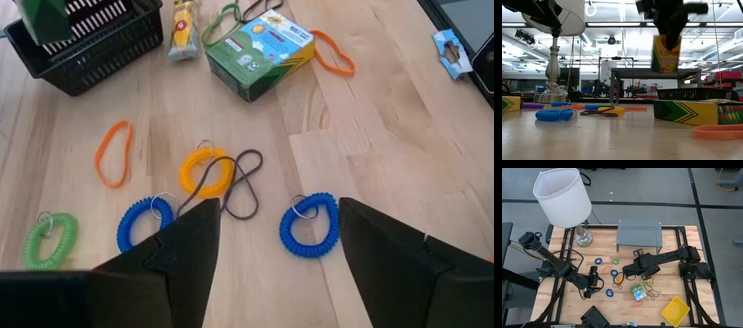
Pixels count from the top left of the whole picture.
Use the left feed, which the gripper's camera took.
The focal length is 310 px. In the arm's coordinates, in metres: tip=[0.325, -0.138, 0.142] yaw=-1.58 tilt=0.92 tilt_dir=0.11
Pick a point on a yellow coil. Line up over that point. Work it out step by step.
Yellow coil: at (205, 172)
Spot straight below the gripper: (295, 287)
Error right in the image ~ -0.077 m
Error up in the image ~ 0.101 m
Image right, in the arm's axes = (cos(yaw), sin(yaw)) = (cos(-1.58), sin(-1.58)) = (-0.009, -1.000)
Image up, in the arm's axes = (-sin(yaw), cos(yaw)) = (1.000, -0.009)
Move = error right * image right + error up * image up = -0.077 * (-0.009, -1.000) + 0.101 * (1.000, -0.009) = (0.102, 0.076) m
Goal = tip + move = (0.325, -0.138) + (0.102, 0.076) = (0.427, -0.062) m
Distance to move = sqrt(0.102**2 + 0.076**2) = 0.127 m
Lined up before moving (within 0.02 m)? 0.127 >= 0.02, so no
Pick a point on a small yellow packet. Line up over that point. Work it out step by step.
Small yellow packet: at (182, 26)
Spot straight below the gripper: (295, 287)
Error right in the image ~ -0.109 m
Error up in the image ~ 0.276 m
Image right, in the arm's axes = (cos(yaw), sin(yaw)) = (cos(-1.58), sin(-1.58)) = (-0.009, -1.000)
Image up, in the arm's axes = (-sin(yaw), cos(yaw)) = (1.000, -0.009)
Move = error right * image right + error up * image up = -0.109 * (-0.009, -1.000) + 0.276 * (1.000, -0.009) = (0.277, 0.107) m
Goal = tip + move = (0.325, -0.138) + (0.277, 0.107) = (0.602, -0.031) m
Distance to move = sqrt(0.277**2 + 0.107**2) = 0.297 m
Lined up before moving (within 0.02 m)? 0.297 >= 0.02, so no
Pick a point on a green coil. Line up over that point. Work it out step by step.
Green coil: at (48, 241)
Spot straight below the gripper: (295, 287)
Error right in the image ~ -0.219 m
Error up in the image ~ 0.042 m
Image right, in the arm's axes = (cos(yaw), sin(yaw)) = (cos(-1.58), sin(-1.58)) = (-0.009, -1.000)
Image up, in the arm's axes = (-sin(yaw), cos(yaw)) = (1.000, -0.009)
Move = error right * image right + error up * image up = -0.219 * (-0.009, -1.000) + 0.042 * (1.000, -0.009) = (0.044, 0.219) m
Goal = tip + move = (0.325, -0.138) + (0.044, 0.219) = (0.369, 0.081) m
Distance to move = sqrt(0.044**2 + 0.219**2) = 0.223 m
Lined up before moving (within 0.02 m)? 0.223 >= 0.02, so no
